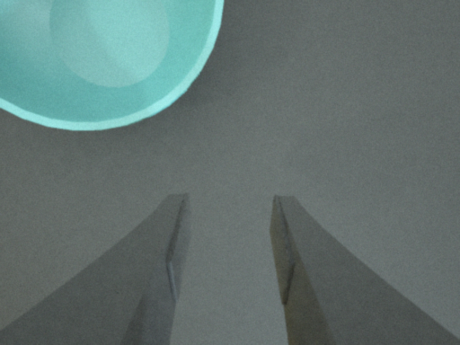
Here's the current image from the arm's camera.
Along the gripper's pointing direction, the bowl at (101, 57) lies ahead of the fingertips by 6.5 centimetres.
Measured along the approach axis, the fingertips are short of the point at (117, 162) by 4.6 centimetres.
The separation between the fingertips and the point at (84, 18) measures 11.9 centimetres.
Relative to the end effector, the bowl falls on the left.
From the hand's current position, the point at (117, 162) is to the left.
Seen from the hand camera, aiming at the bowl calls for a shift up.
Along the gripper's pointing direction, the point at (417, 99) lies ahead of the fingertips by 8.1 centimetres.
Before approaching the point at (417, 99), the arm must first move 10.9 centimetres right and 2.0 centimetres up.
